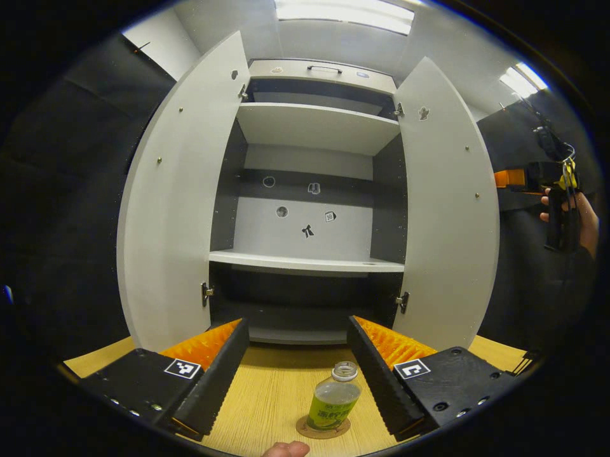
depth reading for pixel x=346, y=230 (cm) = 70.7
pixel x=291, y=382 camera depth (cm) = 34.0
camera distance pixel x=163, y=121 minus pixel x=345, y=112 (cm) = -29.3
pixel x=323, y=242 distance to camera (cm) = 69.9
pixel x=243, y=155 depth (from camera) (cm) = 62.2
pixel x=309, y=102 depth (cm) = 58.4
